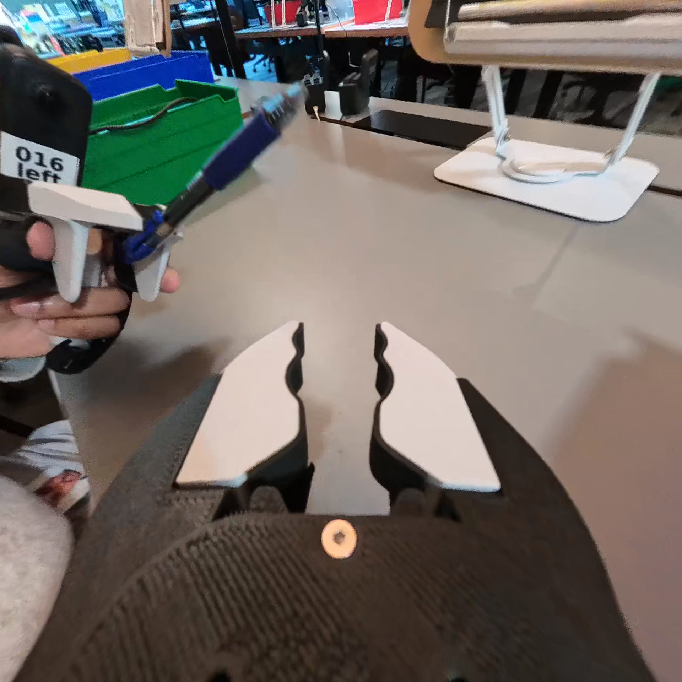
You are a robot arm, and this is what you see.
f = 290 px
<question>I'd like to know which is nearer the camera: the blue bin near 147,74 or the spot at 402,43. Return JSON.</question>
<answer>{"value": "blue bin near 147,74"}</answer>
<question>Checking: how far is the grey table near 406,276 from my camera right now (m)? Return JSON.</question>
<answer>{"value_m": 0.282}</answer>
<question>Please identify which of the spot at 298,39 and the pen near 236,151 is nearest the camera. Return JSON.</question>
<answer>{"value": "pen near 236,151"}</answer>
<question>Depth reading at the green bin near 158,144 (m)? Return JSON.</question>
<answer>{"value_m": 0.387}</answer>
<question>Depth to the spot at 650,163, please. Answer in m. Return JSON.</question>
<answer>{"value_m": 0.363}</answer>
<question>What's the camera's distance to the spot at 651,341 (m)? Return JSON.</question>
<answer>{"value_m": 0.210}</answer>
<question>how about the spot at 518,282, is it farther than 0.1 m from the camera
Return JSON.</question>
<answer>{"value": true}</answer>
